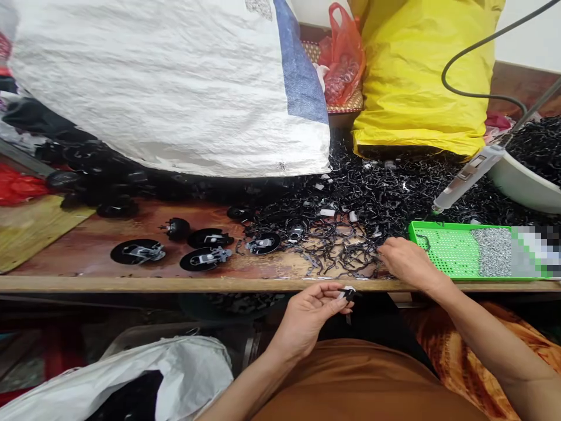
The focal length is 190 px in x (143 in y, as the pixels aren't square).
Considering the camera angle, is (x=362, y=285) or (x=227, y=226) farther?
(x=227, y=226)

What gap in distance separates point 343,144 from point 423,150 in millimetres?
221

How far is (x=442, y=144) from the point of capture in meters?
0.303

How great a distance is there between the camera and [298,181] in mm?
439

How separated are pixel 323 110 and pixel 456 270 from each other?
19.47 inches

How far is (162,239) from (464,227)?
589 mm

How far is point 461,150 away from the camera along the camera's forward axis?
11.83 inches

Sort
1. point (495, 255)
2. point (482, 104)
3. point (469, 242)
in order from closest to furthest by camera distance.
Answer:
point (495, 255)
point (469, 242)
point (482, 104)

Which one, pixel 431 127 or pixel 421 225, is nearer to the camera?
pixel 421 225

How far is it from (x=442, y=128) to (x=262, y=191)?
49.1 centimetres

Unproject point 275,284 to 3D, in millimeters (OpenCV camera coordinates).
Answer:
(-4, 153, 322)

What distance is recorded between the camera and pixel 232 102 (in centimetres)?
34.6

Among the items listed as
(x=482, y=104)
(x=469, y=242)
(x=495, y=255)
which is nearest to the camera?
(x=495, y=255)

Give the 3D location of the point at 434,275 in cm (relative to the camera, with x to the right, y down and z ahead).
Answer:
(19.2, 11.6, 19.1)

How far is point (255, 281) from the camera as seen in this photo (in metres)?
0.335

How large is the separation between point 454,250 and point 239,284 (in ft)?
1.288

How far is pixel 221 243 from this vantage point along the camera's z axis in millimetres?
382

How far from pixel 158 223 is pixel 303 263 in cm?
29.2

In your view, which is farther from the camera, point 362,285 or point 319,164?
point 319,164

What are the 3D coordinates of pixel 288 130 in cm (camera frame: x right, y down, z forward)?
(1.5, -19.5, 36.3)

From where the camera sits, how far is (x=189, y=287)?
13.95 inches

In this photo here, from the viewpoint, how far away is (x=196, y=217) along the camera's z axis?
1.542ft

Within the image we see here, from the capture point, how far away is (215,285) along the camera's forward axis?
346mm
